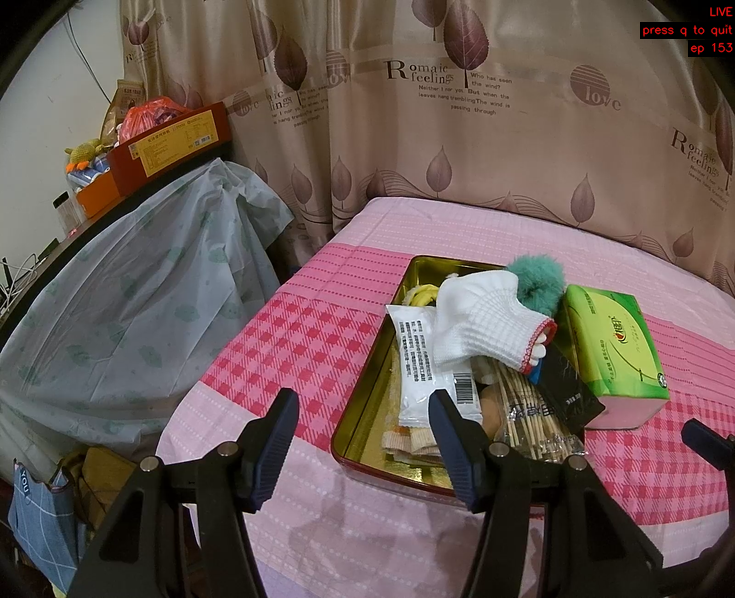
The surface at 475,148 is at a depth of 41.6 cm.
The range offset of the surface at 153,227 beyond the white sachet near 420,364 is 30.5 cm.
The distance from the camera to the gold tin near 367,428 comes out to 21.0 cm.
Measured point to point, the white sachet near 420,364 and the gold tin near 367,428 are 6.8 cm apart.
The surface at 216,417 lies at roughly 24.6 cm from the camera.
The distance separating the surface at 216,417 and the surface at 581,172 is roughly 65.4 cm.
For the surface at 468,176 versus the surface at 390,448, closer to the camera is the surface at 390,448.
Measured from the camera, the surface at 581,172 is 33.9 cm away.
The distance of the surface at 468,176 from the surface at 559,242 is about 20.8 cm.
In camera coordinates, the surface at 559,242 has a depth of 39.0 cm.
